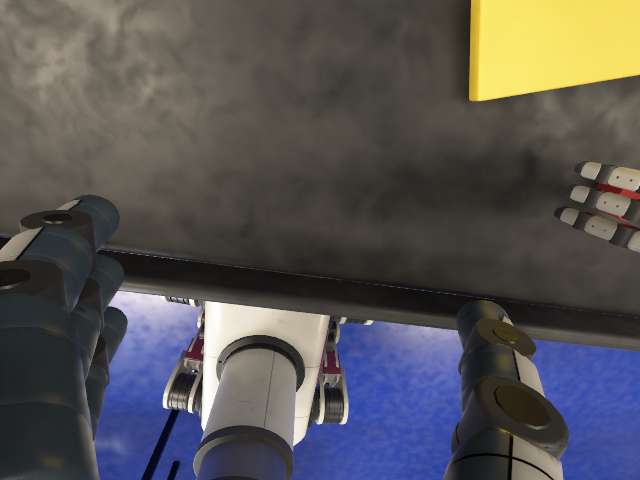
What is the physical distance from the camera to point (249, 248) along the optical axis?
1.277 feet

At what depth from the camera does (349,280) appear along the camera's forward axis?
41.6cm

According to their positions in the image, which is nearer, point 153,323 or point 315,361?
point 315,361

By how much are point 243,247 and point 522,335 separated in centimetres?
31.7

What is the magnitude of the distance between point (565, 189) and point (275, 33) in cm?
32.1

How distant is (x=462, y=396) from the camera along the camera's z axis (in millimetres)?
98

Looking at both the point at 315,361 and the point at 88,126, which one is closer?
the point at 88,126

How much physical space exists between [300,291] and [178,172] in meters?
0.18

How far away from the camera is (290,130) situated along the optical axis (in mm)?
339

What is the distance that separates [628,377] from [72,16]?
7.347 feet

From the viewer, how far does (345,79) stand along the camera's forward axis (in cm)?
32.2

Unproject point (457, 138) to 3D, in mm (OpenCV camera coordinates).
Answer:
(143, -105, 347)

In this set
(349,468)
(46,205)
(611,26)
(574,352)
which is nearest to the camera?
(611,26)

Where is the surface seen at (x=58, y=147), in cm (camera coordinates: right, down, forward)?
(-26.6, -9.4, 33.9)

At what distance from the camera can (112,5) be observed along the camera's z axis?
0.29 meters

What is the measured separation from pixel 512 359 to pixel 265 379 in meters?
0.59

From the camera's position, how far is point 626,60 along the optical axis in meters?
0.30

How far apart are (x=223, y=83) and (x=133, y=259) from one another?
21.1cm

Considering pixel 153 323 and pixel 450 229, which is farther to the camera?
pixel 153 323

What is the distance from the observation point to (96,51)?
1.008ft

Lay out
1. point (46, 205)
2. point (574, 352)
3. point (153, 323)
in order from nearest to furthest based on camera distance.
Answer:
point (46, 205), point (153, 323), point (574, 352)

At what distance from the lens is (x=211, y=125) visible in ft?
1.10

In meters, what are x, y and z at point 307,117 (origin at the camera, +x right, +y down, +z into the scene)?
(-0.013, -0.123, 0.335)
